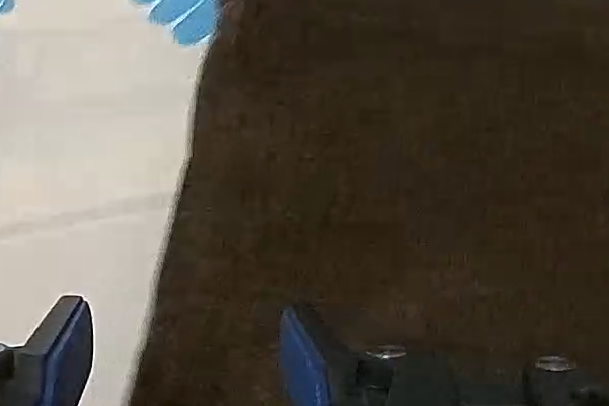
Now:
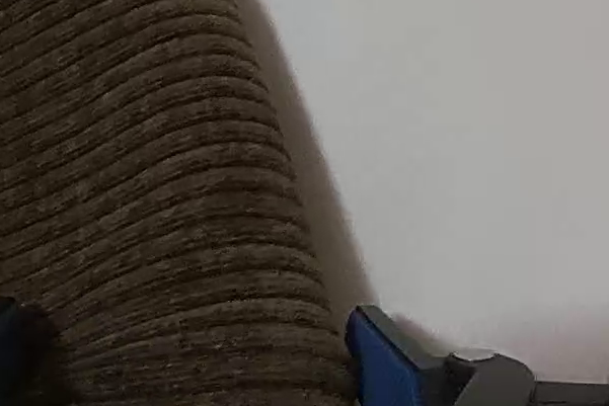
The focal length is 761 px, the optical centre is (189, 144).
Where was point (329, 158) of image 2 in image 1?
out of view
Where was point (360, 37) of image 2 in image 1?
out of view
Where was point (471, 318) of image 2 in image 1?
out of view
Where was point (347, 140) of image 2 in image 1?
out of view
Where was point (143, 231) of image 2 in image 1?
out of view
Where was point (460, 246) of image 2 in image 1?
out of view
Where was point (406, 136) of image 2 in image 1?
out of view
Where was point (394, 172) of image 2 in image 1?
out of view
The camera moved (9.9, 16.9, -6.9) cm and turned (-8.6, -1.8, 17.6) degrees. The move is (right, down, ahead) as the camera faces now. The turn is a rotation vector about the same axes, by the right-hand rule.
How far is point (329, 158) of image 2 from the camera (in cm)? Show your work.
In image 1: out of view, so can't triangulate
Depth ≈ 19.1 cm
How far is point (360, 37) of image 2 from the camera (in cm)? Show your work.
In image 1: out of view, so can't triangulate
Depth ≈ 20.1 cm
